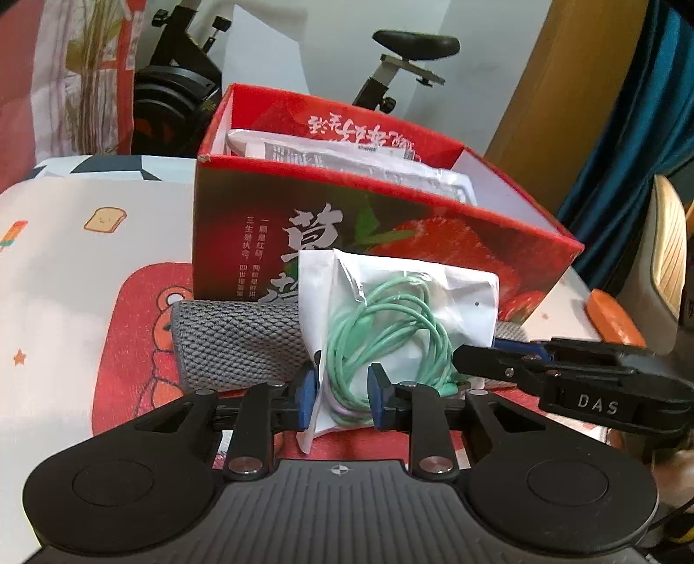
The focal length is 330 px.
**Question:** Say the depth of the surface at (x=167, y=272). Give it in m.
**Answer:** Roughly 0.238 meters.

**Question:** Camera-to-surface at (x=348, y=105) range in m?
**Answer:** Approximately 0.319 meters.

**Question:** Check which of the surface at (x=308, y=49) and the surface at (x=441, y=369) is farther from the camera.
**Answer:** The surface at (x=308, y=49) is further.

**Question:** What's the z-distance of the surface at (x=276, y=223) from the camera in m?
**Answer:** I'd say 0.153 meters.

